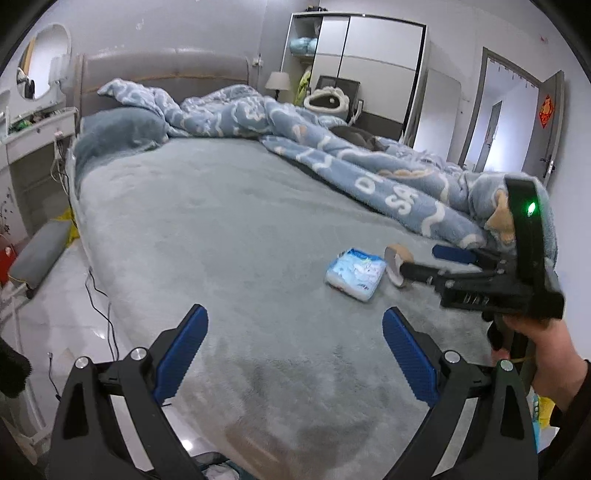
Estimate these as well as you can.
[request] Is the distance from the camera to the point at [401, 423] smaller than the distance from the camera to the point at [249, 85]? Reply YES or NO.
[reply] YES.
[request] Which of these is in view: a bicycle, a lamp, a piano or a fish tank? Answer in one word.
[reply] Lamp
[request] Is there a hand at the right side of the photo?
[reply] Yes, a hand can be seen at the right side, holding a black device.
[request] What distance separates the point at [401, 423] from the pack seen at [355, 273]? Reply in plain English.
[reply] Somewhere around 169 mm.
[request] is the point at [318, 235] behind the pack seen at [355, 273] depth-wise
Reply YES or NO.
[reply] YES.
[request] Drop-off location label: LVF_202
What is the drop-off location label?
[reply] LVF_202
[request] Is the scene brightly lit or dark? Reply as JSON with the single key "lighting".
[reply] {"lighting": "bright"}
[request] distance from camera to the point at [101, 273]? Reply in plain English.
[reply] Roughly 266 mm from the viewpoint.
